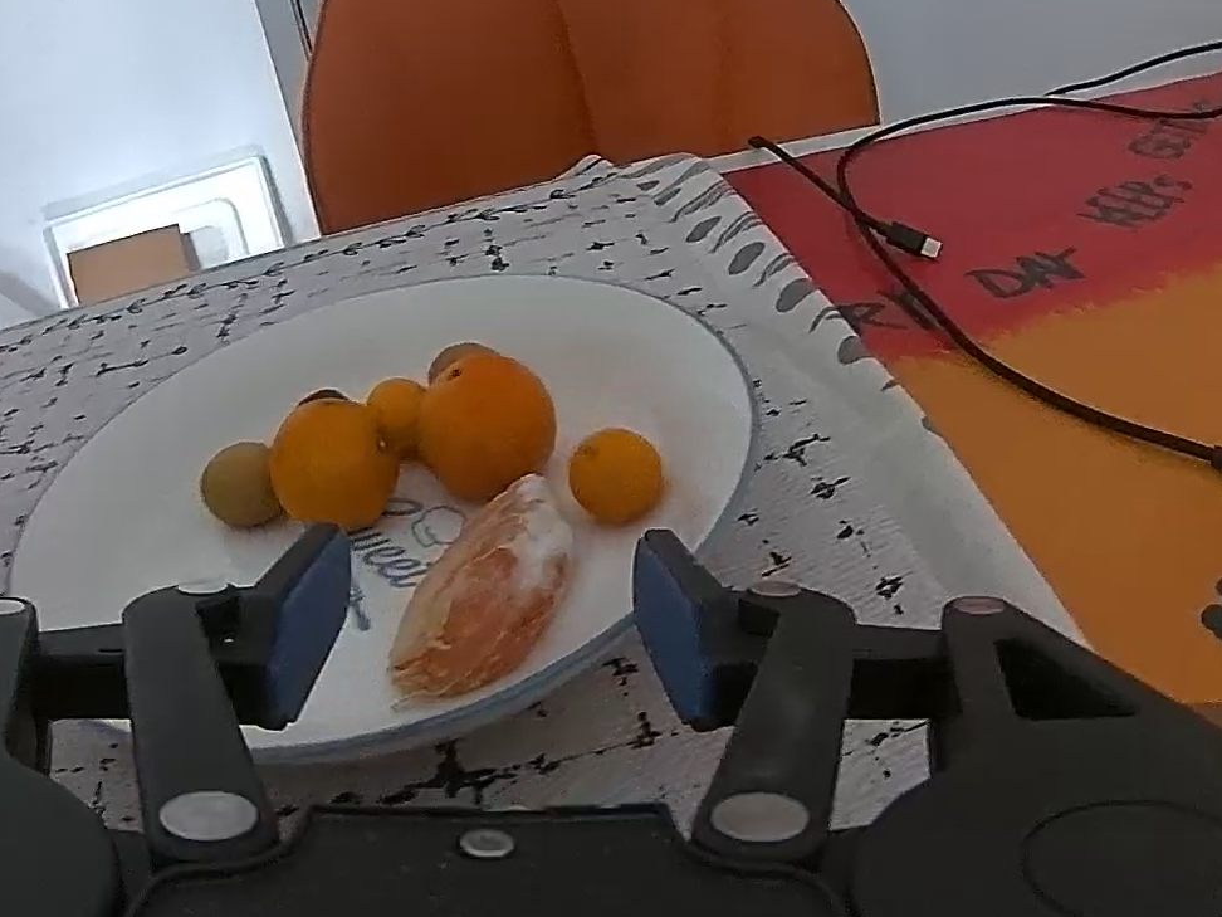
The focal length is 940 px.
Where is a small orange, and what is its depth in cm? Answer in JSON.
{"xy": [617, 469], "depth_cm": 23.5}
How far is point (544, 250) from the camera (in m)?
0.423
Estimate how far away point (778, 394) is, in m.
0.287
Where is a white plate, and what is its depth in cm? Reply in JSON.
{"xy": [121, 526], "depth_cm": 26.5}
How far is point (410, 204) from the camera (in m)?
0.719
